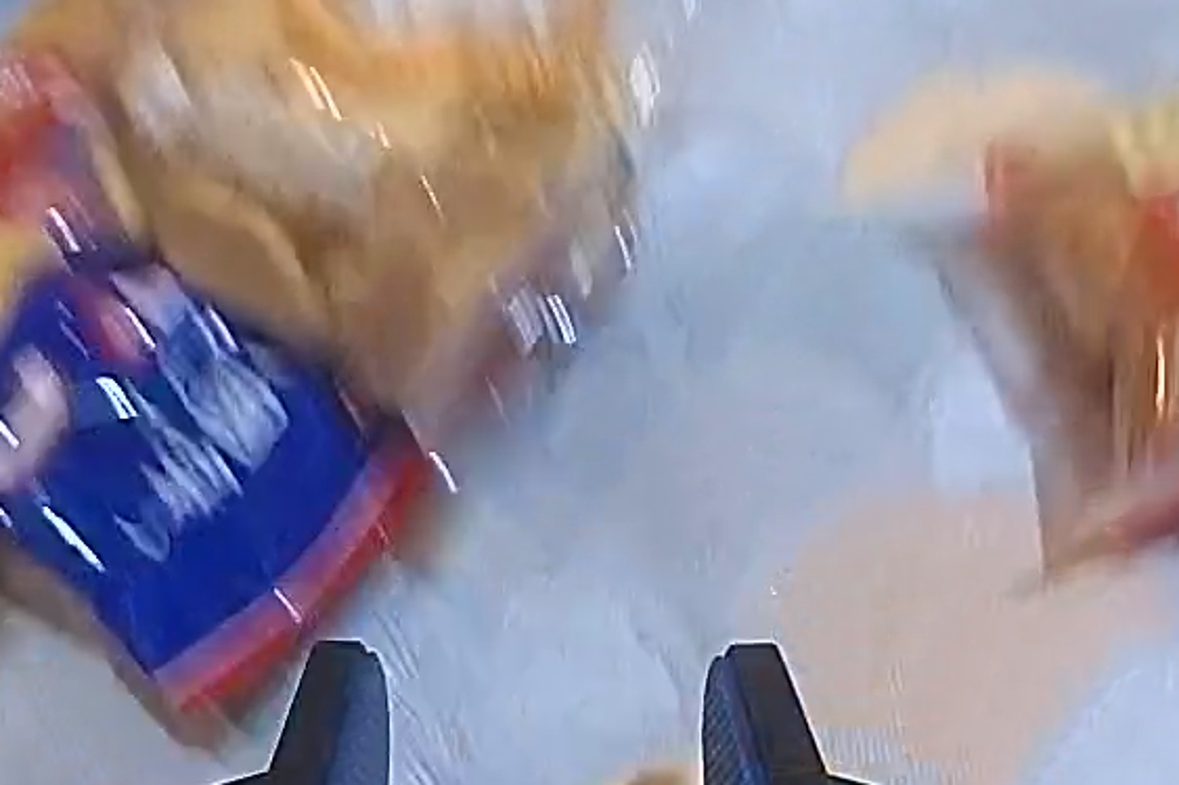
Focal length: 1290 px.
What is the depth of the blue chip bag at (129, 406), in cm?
18.7
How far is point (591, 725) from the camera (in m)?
0.161
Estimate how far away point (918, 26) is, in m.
0.254
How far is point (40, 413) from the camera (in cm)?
17.3
